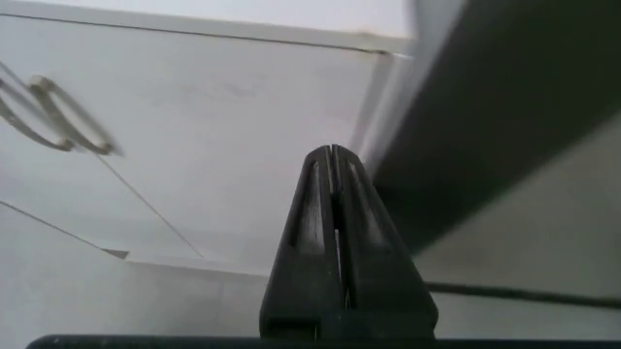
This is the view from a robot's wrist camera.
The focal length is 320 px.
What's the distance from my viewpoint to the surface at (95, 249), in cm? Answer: About 92.1 centimetres
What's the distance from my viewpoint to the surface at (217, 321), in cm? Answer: About 88.0 centimetres
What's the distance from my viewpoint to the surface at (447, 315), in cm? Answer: About 91.1 centimetres
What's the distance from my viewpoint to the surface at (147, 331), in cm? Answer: About 86.1 centimetres
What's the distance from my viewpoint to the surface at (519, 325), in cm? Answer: About 90.9 centimetres
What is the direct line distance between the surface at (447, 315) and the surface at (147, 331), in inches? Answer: About 33.3 inches
